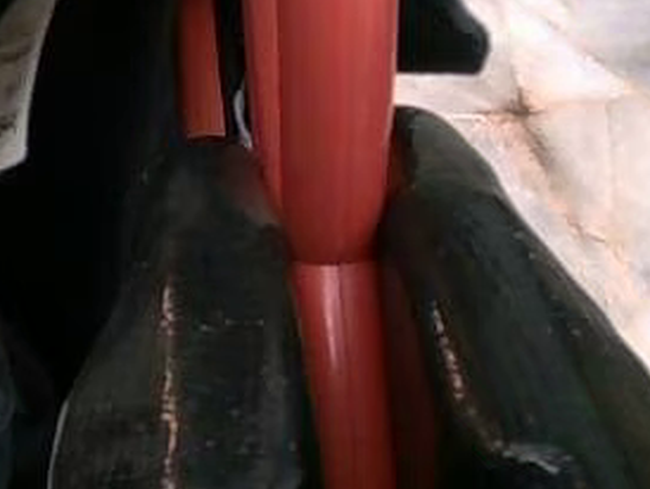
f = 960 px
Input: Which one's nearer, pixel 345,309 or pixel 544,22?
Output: pixel 345,309
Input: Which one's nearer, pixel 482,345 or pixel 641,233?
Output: pixel 482,345
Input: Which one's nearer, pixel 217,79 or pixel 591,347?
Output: pixel 591,347
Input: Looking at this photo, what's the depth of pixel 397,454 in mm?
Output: 71mm
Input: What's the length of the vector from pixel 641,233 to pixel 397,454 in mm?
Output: 985mm
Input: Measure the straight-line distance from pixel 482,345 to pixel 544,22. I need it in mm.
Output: 1101mm
